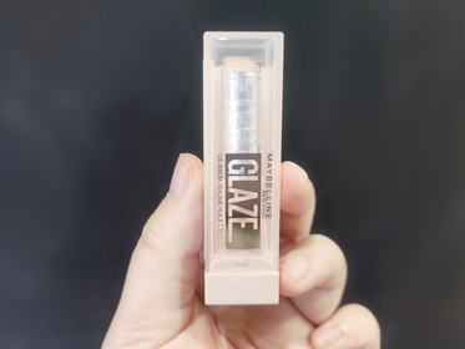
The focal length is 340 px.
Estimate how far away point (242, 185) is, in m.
0.092
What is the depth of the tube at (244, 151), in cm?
10.3
